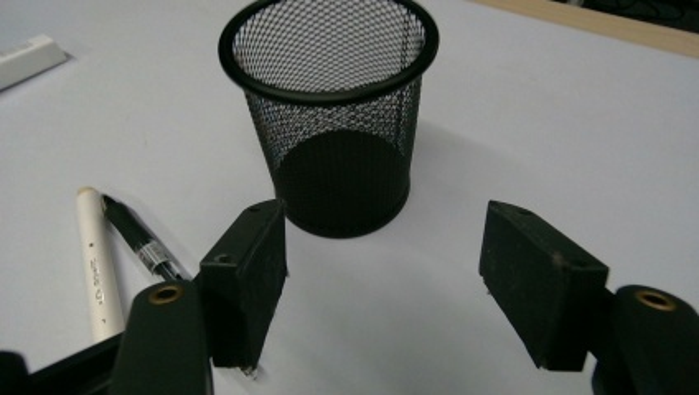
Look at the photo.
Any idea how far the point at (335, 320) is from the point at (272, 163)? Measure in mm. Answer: about 82 millimeters
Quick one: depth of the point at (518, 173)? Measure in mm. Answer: about 226 millimeters
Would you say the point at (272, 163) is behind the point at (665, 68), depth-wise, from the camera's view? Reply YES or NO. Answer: NO
